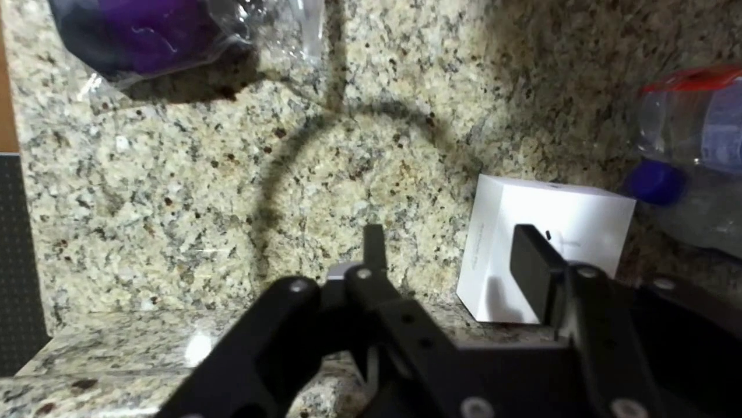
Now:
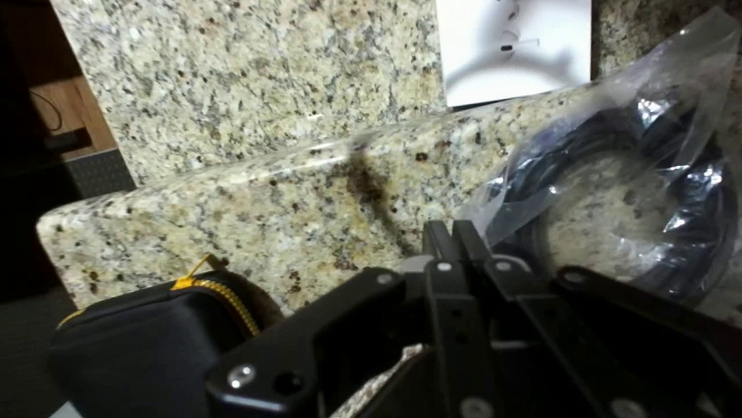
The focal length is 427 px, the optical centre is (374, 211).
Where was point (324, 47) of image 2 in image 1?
[351, 217]
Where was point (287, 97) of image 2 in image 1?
[292, 256]
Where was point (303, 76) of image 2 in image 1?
[318, 238]
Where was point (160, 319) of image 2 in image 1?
out of view
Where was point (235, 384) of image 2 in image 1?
on the gripper
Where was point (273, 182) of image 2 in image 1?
[305, 415]
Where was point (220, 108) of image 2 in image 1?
[204, 249]
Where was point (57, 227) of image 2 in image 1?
out of view
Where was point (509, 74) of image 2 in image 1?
hidden
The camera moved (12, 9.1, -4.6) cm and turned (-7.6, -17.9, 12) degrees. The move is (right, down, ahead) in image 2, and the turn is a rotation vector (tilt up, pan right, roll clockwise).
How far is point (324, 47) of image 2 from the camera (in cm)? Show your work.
Same point in image 1: (351, 217)
Lens distortion: small
With the camera's turn undone = (351, 217) rotated by (7.6, 17.9, -12) degrees = (482, 150)
Parallax in x = 482 − 324 = 158 px
Pixels from centre = 482 − 374 = 108 px
Depth = (focal length × move right − pixels from centre × move ahead) ÷ parallax = (427 × 12 − 108 × (-4.6)) ÷ 158 = (5124 − (-496.8)) ÷ 158 = 5620.8 ÷ 158 = 35.6 cm
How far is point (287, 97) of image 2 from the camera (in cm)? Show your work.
Same point in image 1: (292, 256)
Lens distortion: small
With the camera's turn undone = (292, 256) rotated by (7.6, 17.9, -12) degrees = (431, 201)
Parallax in x = 431 − 287 = 144 px
Pixels from centre = 431 − 374 = 57 px
Depth = (focal length × move right − pixels from centre × move ahead) ÷ parallax = (427 × 12 − 57 × (-4.6)) ÷ 144 = (5124 − (-262.2)) ÷ 144 = 5386.2 ÷ 144 = 37.4 cm
